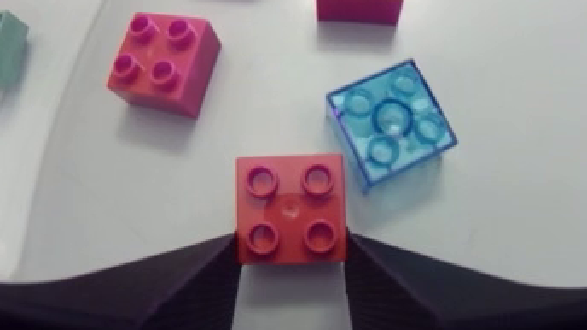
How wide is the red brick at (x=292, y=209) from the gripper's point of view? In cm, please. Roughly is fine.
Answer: Approximately 3 cm
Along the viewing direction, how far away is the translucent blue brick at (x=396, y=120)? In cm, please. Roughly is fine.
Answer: Approximately 11 cm
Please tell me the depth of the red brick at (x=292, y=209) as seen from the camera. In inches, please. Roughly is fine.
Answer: Approximately 4 in
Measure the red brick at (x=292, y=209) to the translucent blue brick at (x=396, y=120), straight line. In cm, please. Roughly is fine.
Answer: Approximately 4 cm
